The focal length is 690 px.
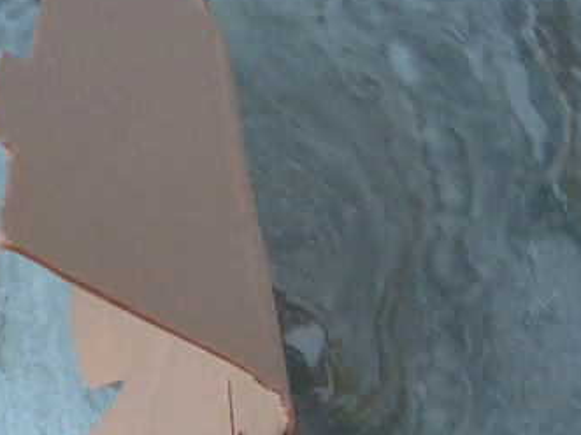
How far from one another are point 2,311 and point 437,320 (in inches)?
9.24

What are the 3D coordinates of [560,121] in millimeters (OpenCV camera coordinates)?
(138, -48, 370)

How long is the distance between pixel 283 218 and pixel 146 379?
11.5 centimetres

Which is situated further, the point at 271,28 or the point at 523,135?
the point at 271,28

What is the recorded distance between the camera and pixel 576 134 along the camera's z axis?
364mm

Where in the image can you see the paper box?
[134, 178]

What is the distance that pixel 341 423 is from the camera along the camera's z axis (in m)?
0.304

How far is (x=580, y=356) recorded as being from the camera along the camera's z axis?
0.303m

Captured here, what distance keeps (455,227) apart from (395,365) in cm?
7.8

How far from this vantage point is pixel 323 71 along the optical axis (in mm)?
420

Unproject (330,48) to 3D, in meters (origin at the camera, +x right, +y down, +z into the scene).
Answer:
(0.023, -0.101, 0.429)

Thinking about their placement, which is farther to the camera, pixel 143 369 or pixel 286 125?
pixel 286 125

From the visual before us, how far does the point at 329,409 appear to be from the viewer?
308 millimetres

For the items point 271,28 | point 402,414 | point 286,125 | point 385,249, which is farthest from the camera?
point 271,28

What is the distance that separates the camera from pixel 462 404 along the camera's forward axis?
300 mm

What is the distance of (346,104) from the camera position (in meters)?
0.404

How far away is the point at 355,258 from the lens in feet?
1.144

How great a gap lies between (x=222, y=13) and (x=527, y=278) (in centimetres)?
26.5
